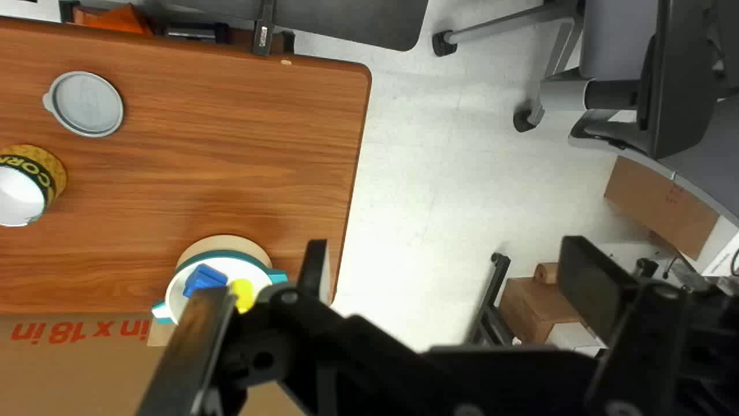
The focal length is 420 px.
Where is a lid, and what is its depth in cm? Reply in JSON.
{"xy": [83, 101], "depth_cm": 41.3}
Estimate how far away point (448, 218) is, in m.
1.39
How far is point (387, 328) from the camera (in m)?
1.58
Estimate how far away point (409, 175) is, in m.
1.29
